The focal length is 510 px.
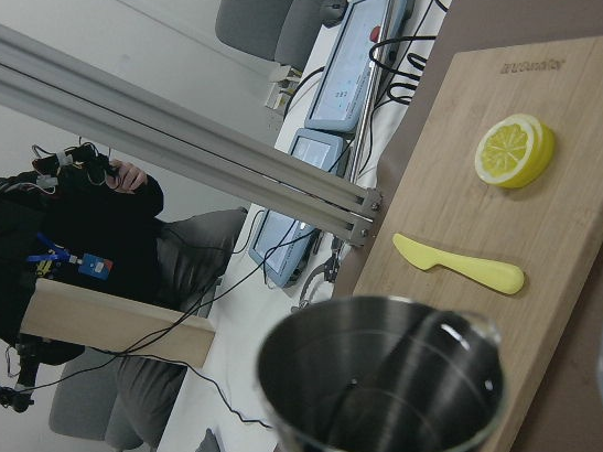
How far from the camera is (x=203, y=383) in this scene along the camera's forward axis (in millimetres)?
1179

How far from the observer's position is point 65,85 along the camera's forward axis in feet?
1.51

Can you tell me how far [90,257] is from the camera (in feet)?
4.83

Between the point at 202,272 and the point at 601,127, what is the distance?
1.18 m

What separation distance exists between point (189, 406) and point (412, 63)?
2.991 feet

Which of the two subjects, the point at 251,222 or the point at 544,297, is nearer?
the point at 544,297

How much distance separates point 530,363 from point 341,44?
33.72 inches

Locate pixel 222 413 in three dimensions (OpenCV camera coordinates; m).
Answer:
(-0.158, 0.376, 1.041)

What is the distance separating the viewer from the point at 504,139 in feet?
1.39

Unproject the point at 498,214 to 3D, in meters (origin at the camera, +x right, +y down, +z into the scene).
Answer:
(0.167, -0.010, 0.429)

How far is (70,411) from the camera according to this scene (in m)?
2.22

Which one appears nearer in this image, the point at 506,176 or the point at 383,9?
the point at 506,176

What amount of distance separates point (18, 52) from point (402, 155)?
1.307 feet

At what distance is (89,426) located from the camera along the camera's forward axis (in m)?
2.26

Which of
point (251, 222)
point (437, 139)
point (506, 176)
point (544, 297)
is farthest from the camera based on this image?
point (251, 222)

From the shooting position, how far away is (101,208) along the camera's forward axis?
4.874 feet

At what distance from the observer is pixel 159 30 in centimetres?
227.9

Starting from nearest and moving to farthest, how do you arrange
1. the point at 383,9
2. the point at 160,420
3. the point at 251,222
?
the point at 383,9
the point at 251,222
the point at 160,420

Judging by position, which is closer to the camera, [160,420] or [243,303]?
[243,303]

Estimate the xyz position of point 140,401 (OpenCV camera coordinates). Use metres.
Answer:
(-0.419, 0.458, 1.362)

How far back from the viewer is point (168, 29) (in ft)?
7.52

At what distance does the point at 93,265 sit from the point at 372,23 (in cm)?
100.6

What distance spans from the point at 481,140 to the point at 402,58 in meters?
0.40
